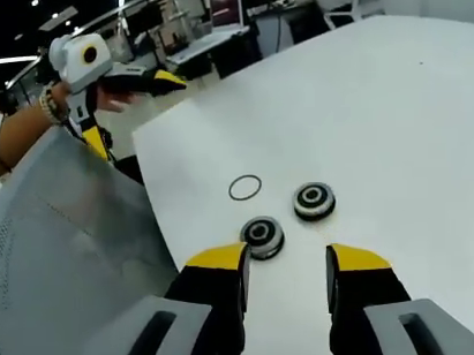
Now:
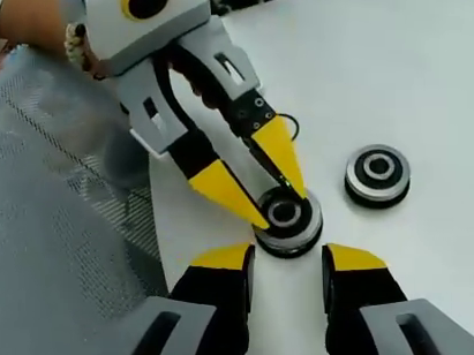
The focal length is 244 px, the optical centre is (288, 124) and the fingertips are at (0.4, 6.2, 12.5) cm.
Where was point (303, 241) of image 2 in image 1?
[271, 247]
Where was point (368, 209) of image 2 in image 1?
[309, 221]
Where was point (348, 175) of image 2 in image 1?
[295, 203]
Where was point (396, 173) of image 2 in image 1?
[323, 197]
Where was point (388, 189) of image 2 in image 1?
[319, 207]
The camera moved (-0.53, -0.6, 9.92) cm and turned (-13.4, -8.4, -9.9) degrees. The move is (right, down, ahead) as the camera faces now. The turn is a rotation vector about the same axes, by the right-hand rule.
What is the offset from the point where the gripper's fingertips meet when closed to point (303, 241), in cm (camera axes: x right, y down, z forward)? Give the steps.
Same point in image 1: (271, 247)
Lens distortion: too large to triangulate
Depth by eye ~ 12.3 cm
Right of the camera ~ 0.9 cm
Down from the camera ~ 6.4 cm
Offset = (right, down, depth) - fingertips = (0.9, 6.4, 12.3) - (0.4, 6.2, 12.5) = (0.5, 0.2, -0.2) cm
Would the fingertips close on that exact spot? yes
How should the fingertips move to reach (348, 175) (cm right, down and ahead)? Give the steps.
Same point in image 1: (295, 203)
Lens distortion: too large to triangulate
Depth by eye ~ 14.6 cm
Right of the camera ~ 3.8 cm
Down from the camera ~ 3.2 cm
Offset = (right, down, depth) - fingertips = (3.8, 3.2, 14.6) - (0.4, 6.2, 12.5) = (3.4, -3.0, 2.1) cm
Would the fingertips close on that exact spot? no
